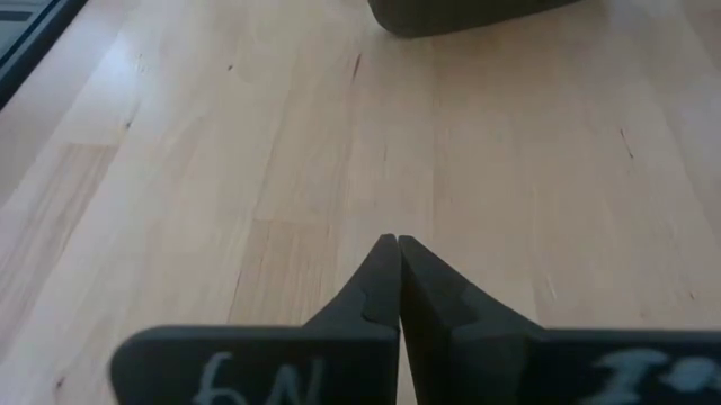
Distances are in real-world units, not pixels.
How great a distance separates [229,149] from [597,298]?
207mm

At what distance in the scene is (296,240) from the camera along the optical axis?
186 millimetres

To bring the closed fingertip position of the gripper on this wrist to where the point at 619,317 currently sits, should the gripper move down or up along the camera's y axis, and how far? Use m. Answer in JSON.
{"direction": "down", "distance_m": 0.034}

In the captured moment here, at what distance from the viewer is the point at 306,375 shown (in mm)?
36

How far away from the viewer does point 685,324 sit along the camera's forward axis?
6.36 inches

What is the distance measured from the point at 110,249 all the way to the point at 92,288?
0.020 meters

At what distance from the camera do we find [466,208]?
0.193m

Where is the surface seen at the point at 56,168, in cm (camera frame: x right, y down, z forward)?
(-17.6, -2.0, 21.2)

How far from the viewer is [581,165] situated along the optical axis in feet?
0.674

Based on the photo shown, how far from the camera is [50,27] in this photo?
278mm

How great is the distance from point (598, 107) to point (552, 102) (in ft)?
0.091

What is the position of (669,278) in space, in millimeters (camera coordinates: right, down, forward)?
(146, 36, 172)

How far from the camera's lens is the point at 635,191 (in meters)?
0.196

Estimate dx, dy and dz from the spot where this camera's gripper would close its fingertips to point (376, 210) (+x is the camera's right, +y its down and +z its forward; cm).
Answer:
(-0.2, -1.4, 8.5)

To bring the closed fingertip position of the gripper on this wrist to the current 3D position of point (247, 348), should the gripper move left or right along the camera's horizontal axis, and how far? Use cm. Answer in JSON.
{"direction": "left", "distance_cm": 2.1}

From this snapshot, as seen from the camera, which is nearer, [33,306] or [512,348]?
[512,348]

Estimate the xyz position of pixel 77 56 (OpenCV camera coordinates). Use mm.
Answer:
(-204, -105, 263)

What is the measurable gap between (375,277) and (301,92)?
0.188m

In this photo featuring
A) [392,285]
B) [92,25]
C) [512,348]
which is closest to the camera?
[512,348]

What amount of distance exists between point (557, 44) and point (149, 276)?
295 mm

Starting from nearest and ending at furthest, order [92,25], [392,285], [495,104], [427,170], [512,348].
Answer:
[512,348] → [392,285] → [427,170] → [495,104] → [92,25]

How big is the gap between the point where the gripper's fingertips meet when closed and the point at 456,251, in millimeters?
81

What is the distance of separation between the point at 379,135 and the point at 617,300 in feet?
0.480

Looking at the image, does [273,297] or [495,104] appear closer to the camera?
[273,297]

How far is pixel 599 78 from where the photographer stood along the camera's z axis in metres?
0.241

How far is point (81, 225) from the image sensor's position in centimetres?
19.3

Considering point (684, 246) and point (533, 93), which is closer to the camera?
point (684, 246)
